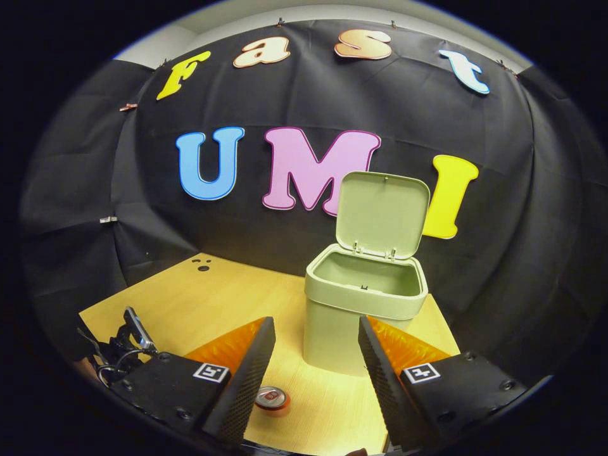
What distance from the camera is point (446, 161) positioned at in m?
0.456

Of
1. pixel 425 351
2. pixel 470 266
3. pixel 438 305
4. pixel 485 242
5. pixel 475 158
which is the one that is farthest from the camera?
pixel 438 305

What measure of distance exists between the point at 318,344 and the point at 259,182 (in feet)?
1.880

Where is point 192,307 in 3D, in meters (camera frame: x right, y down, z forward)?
(-0.367, 0.286, 0.536)

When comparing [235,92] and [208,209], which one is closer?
[235,92]

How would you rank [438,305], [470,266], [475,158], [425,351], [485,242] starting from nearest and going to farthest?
[425,351] → [475,158] → [485,242] → [470,266] → [438,305]

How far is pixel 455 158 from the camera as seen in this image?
44.0 centimetres

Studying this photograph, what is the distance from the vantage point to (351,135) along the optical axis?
0.525 m

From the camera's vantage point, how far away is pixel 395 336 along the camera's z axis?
0.102 meters

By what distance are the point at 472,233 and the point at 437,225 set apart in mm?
146

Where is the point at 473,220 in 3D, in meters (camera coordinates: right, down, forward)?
(0.555, -0.036, 0.492)

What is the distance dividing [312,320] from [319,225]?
40.1cm

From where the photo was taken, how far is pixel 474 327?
485 millimetres

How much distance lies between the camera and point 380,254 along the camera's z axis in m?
0.439

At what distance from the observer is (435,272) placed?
0.615 metres

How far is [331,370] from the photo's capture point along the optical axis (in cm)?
34.8

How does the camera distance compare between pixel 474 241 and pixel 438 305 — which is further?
pixel 438 305

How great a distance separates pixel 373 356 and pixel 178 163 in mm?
894

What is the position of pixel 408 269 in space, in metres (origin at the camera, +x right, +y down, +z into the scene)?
(0.233, 0.105, 0.401)

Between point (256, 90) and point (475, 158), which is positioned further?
point (256, 90)

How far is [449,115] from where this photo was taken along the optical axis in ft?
1.295

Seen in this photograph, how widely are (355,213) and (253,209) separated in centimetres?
40.6

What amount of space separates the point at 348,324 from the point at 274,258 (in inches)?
21.41
